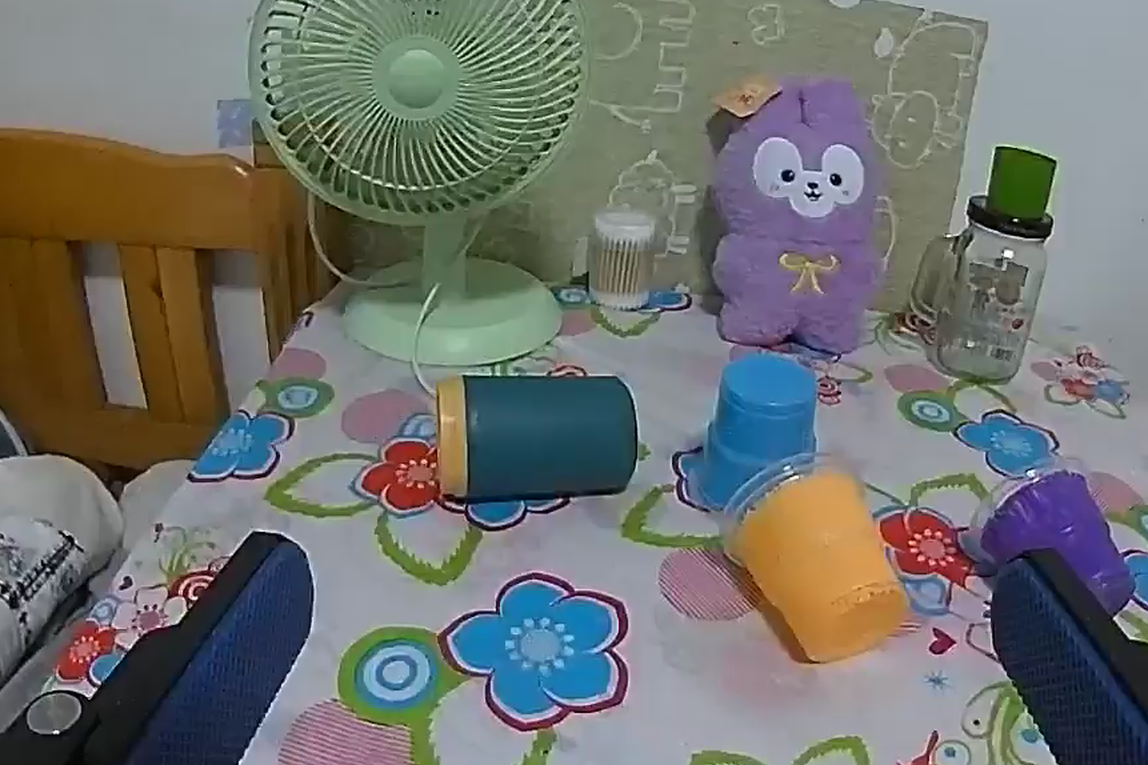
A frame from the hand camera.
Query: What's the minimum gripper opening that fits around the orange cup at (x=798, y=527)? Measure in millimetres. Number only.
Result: 60
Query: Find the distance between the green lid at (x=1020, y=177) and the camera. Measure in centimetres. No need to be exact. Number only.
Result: 58
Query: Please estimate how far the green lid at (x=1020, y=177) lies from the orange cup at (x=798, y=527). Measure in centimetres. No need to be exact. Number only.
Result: 37
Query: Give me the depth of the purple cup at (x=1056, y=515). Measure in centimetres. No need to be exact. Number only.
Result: 37
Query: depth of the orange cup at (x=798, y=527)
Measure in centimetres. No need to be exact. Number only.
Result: 36
